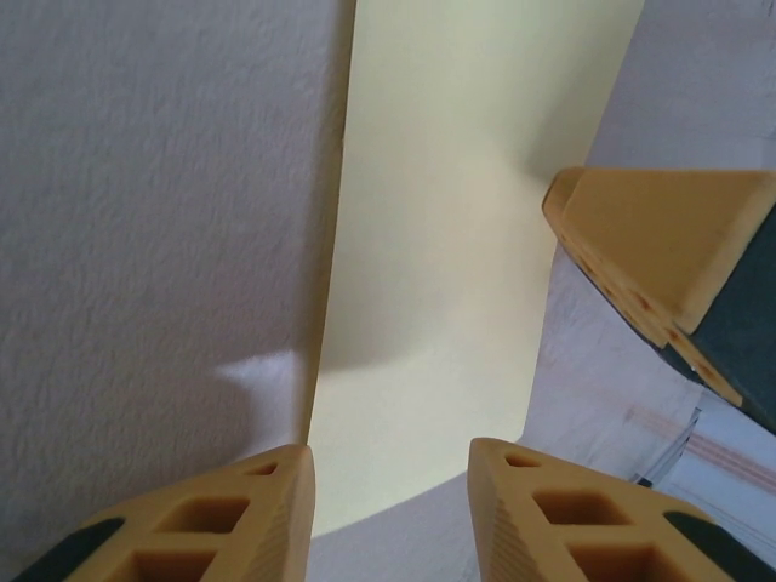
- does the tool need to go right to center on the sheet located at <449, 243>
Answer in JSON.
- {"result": true}
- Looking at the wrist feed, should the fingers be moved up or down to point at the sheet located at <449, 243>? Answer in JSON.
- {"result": "up"}
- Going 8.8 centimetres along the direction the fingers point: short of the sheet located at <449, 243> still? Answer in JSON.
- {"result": false}
